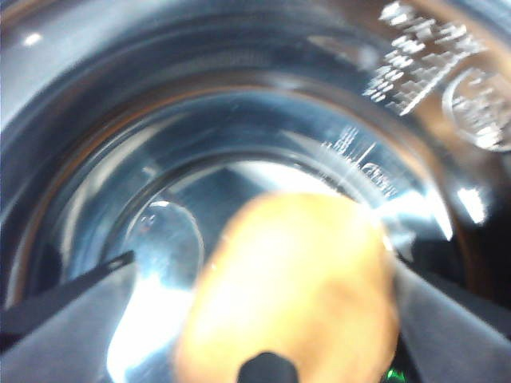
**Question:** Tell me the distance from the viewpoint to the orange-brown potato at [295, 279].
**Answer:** About 3.5 inches.

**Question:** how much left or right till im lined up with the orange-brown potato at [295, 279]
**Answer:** 0.3 inches to the right.

